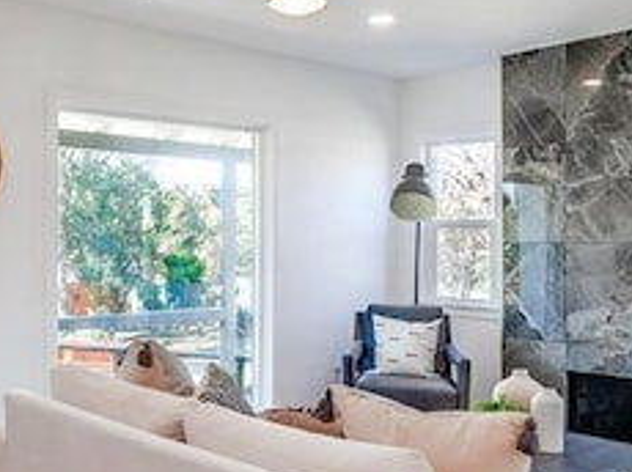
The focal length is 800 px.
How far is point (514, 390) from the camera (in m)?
3.326
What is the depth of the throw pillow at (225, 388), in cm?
273.2
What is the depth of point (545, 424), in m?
3.266
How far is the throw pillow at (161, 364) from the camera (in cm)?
291.1
